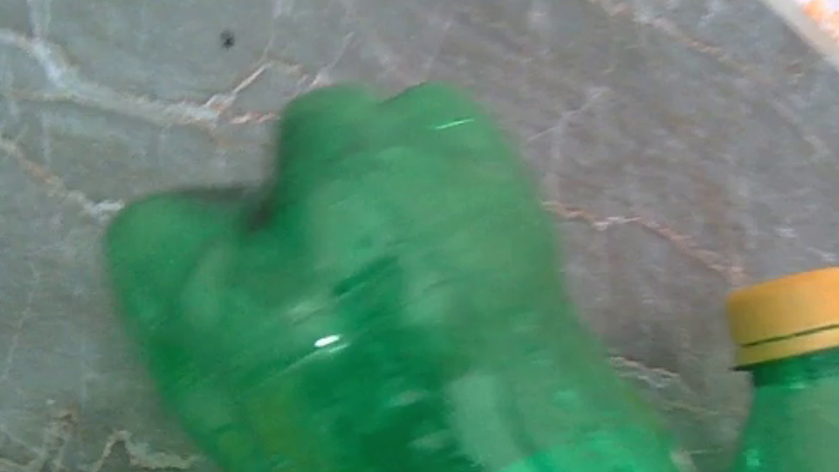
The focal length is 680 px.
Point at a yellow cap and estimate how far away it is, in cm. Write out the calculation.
Position in the image: (802, 315)
Endpoints: (788, 276), (806, 354)
Size in pixels = sqrt((806 - 788)^2 + (354 - 276)^2) = 80 px
Actual size ≈ 1.8 cm
Depth = focal length * actual size / size in pixels = 680 * 1.8 / 80 = 15.3 cm
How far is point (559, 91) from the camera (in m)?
0.17
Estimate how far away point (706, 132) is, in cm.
20.2
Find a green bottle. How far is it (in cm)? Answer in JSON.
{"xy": [446, 457], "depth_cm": 8.2}
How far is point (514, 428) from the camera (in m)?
0.08
